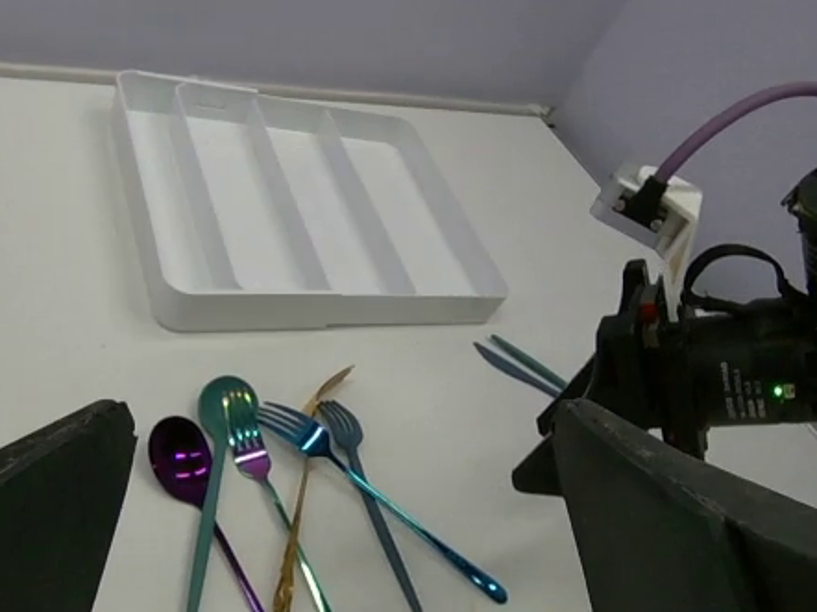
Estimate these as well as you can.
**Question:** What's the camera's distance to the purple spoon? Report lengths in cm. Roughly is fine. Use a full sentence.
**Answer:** The z-distance from the camera to the purple spoon is 45 cm.

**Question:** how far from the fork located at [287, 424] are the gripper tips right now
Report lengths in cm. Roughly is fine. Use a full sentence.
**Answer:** The separation between the fingertips and the fork located at [287, 424] measures 36 cm.

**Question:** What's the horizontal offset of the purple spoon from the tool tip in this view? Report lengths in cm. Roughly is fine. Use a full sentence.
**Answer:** The off-center distance of the purple spoon from the gripper centerline is 11 cm left.

